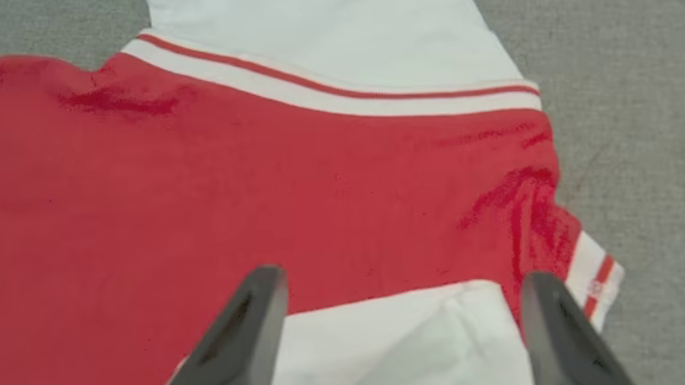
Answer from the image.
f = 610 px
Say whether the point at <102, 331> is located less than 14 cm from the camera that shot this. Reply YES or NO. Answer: NO
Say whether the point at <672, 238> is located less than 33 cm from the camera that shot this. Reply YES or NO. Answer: YES
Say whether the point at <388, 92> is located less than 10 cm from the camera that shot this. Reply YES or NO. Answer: NO
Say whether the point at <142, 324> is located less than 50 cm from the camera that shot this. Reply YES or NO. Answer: YES
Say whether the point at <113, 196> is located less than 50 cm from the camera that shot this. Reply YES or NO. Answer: YES
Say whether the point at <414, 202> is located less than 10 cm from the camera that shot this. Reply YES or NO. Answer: NO
